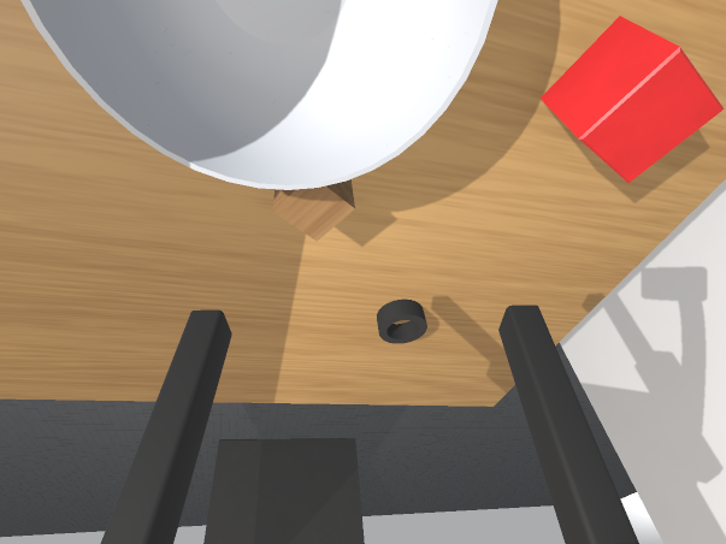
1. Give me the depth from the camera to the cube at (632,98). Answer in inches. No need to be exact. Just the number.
8
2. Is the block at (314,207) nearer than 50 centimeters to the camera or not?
Yes.
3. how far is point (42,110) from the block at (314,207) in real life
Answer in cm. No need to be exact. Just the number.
16
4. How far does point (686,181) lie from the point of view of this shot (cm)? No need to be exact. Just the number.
31
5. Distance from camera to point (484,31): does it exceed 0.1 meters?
Yes.
